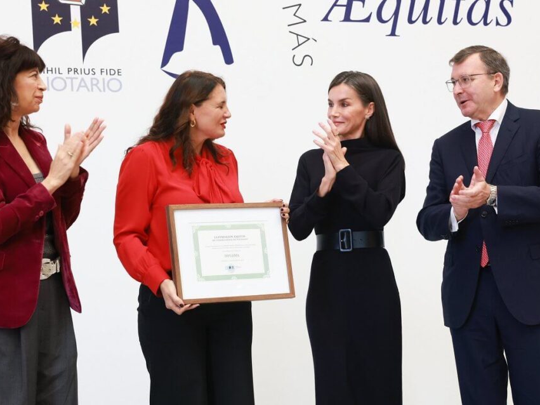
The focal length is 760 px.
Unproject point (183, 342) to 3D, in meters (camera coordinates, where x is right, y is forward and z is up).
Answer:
(-0.29, 2.54, -0.47)

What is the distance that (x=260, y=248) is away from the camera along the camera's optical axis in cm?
271

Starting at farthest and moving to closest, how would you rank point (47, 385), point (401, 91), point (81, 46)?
point (401, 91), point (81, 46), point (47, 385)

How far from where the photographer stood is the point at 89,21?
154 inches

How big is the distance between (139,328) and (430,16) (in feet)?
9.63

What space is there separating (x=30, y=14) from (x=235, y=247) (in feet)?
6.34

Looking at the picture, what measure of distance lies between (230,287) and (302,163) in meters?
0.67

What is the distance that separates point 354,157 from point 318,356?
0.77 m

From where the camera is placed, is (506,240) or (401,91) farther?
(401,91)

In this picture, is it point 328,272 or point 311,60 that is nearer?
point 328,272

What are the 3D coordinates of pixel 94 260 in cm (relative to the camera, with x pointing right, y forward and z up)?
(-91, 393, -30)

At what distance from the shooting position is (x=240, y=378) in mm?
2608

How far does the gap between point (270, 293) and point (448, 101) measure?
2.50 metres

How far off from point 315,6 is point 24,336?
2.77 m

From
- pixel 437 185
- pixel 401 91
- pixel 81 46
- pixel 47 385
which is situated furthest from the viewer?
pixel 401 91

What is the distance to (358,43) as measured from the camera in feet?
14.7

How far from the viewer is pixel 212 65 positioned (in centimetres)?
415

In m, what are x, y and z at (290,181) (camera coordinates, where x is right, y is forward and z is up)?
(0.12, 4.31, 0.12)

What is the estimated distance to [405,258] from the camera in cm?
456

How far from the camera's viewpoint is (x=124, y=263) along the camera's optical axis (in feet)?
8.42

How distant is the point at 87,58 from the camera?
12.8 ft

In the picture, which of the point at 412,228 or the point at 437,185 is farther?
the point at 412,228

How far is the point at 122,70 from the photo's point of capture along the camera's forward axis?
3.98 metres
